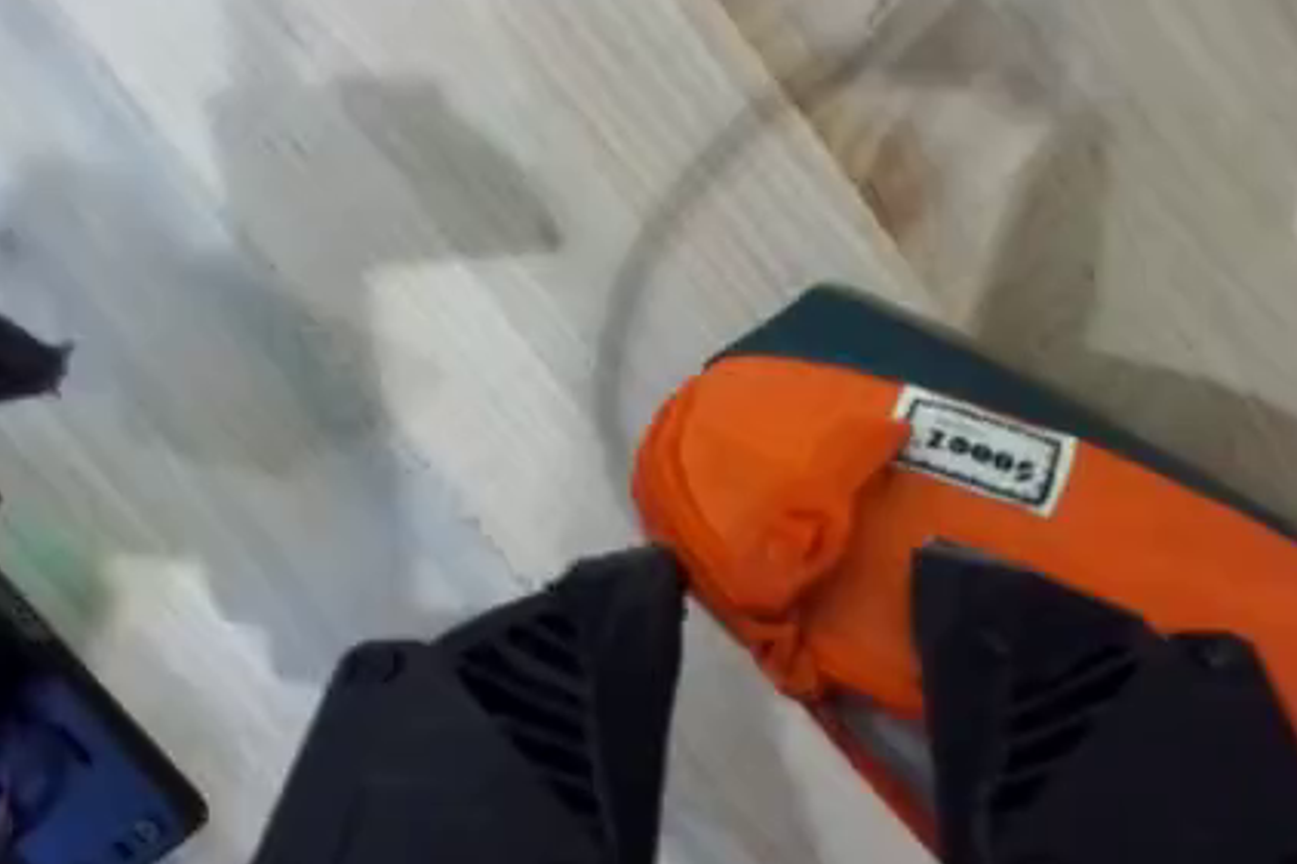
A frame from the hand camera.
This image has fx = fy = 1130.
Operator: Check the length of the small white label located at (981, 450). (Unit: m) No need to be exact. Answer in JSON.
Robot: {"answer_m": 0.03}
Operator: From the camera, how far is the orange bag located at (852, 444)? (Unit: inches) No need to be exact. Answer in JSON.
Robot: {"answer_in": 9}
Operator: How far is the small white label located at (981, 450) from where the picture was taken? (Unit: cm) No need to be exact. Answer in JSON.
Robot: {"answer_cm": 23}
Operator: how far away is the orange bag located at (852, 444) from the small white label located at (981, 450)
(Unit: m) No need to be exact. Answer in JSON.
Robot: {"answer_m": 0.03}
